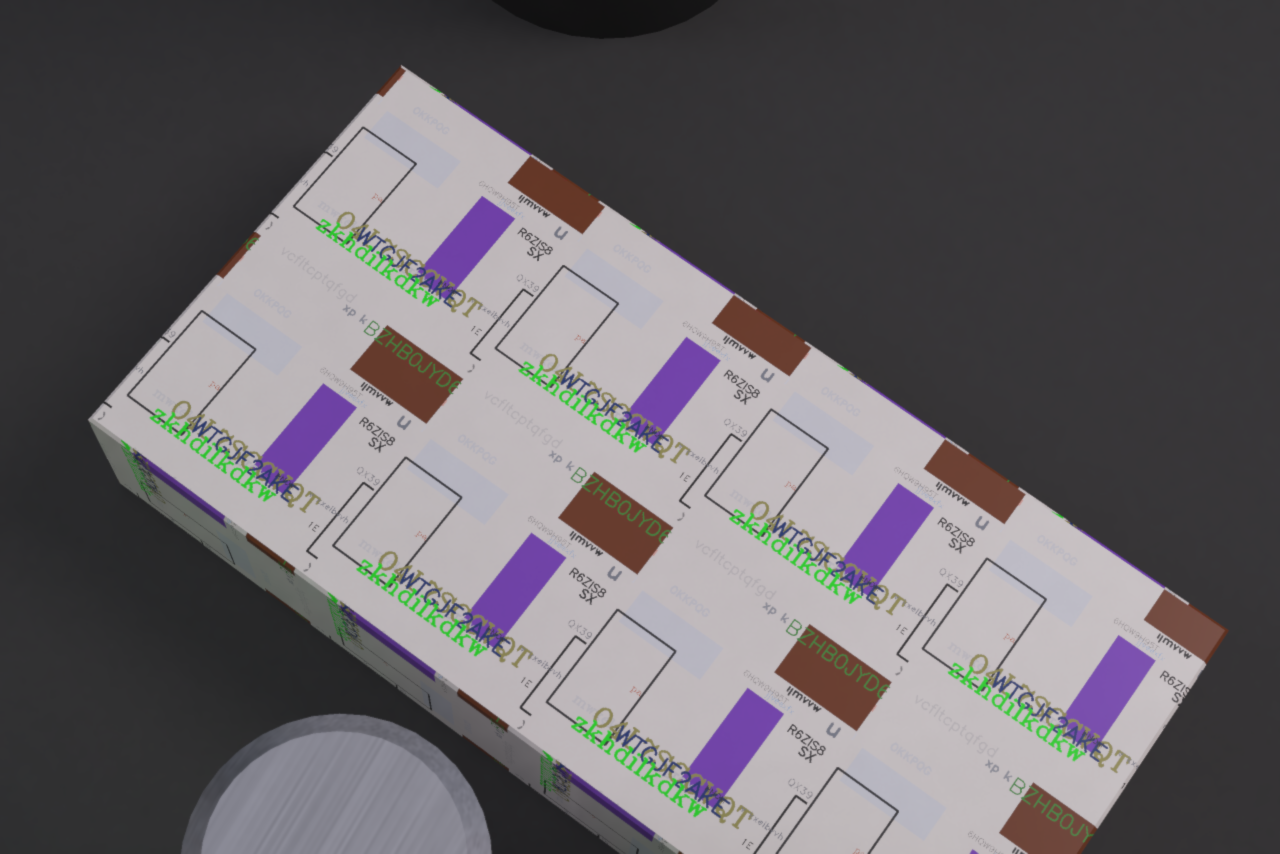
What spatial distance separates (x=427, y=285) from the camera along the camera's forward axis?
53.5 centimetres

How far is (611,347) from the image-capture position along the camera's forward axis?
0.53m

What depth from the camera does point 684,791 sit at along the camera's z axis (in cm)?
49.8

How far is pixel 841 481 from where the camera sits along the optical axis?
1.716ft

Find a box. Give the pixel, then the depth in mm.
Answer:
[637,522], 518 mm

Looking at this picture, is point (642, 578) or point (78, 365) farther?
point (78, 365)

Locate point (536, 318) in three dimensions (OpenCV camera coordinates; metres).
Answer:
(-0.023, -0.024, 0.533)

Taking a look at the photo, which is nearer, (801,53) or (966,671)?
(966,671)

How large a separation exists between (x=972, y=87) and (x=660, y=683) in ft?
0.63

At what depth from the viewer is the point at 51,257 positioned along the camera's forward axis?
1.908 feet

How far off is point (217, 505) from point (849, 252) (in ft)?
0.57

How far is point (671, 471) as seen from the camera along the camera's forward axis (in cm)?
52.2

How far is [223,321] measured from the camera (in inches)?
20.86

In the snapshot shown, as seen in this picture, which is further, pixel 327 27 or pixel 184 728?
pixel 327 27

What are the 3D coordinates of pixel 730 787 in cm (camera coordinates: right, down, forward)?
(1.9, 7.6, 49.8)

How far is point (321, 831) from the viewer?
402 millimetres

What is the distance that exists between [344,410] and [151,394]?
0.04 meters

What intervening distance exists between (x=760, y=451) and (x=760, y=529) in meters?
0.02
